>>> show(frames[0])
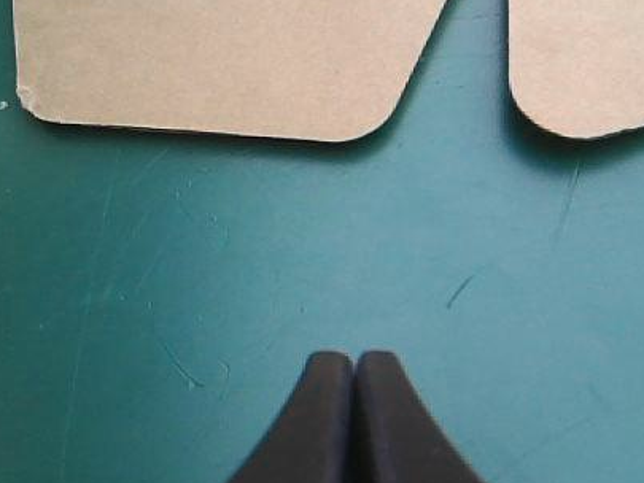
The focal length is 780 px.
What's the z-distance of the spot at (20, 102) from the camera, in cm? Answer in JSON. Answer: {"value_cm": 26.1}
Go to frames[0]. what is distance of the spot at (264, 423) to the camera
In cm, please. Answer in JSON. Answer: {"value_cm": 22.1}
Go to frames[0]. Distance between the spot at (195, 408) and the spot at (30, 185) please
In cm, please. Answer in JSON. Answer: {"value_cm": 9.0}
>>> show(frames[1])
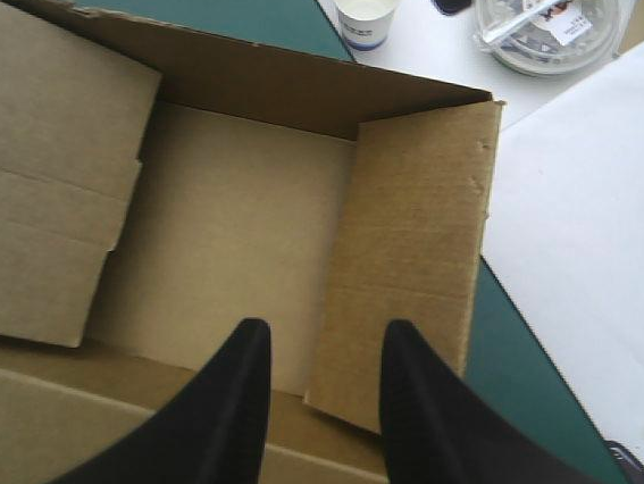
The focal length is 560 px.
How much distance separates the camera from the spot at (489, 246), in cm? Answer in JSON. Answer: {"value_cm": 45.5}
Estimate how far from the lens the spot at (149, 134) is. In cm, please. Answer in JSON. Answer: {"value_cm": 40.4}
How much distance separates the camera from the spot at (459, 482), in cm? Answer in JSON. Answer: {"value_cm": 6.7}
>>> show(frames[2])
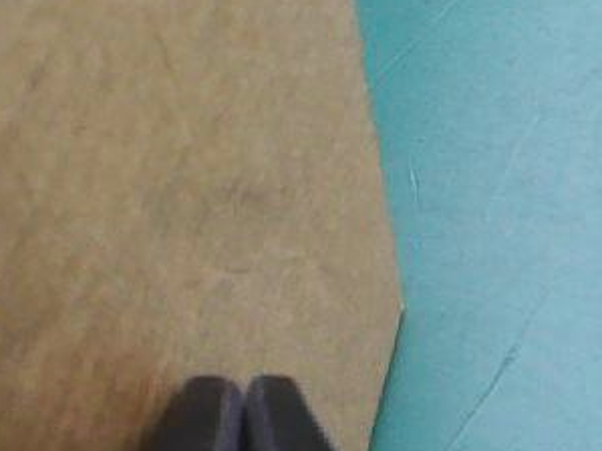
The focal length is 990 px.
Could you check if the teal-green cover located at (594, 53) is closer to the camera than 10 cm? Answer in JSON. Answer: {"value": false}
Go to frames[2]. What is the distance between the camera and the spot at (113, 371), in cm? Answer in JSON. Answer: {"value_cm": 10.1}
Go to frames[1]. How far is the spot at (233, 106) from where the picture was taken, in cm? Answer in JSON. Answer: {"value_cm": 37.5}
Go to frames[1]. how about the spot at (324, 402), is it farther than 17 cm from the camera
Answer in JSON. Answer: {"value": true}
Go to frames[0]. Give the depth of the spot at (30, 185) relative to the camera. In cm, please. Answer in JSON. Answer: {"value_cm": 25.1}
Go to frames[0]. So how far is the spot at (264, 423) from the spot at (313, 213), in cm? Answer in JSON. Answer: {"value_cm": 6.2}
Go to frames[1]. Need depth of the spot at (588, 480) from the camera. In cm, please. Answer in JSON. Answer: {"value_cm": 6.8}
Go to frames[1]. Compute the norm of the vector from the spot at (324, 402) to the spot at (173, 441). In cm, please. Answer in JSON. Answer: {"value_cm": 25.5}
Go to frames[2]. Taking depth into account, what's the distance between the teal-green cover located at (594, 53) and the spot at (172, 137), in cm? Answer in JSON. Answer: {"value_cm": 19.7}
